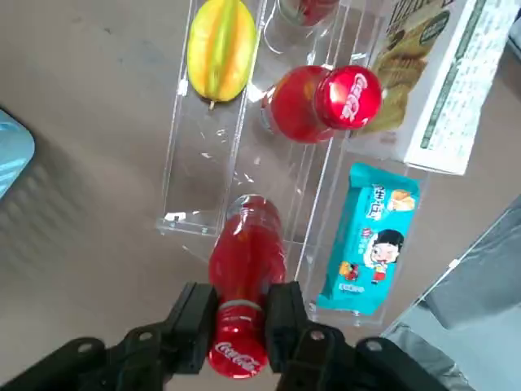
[INFO] the glossy teal foil-like snack packet near (x=363, y=247) z distance from camera (cm): 23.7
[INFO] distant one of the matt printed cardboard box near (x=444, y=81), the brown table near (x=73, y=123): brown table
[INFO] 3D distance between the glossy teal foil-like snack packet near (x=363, y=247) and the brown table near (x=73, y=123) (cm): 35.1
[INFO] the glossy teal foil-like snack packet near (x=363, y=247) width (cm): 5.0
[INFO] the glossy teal foil-like snack packet near (x=363, y=247) measured length (cm): 11.8
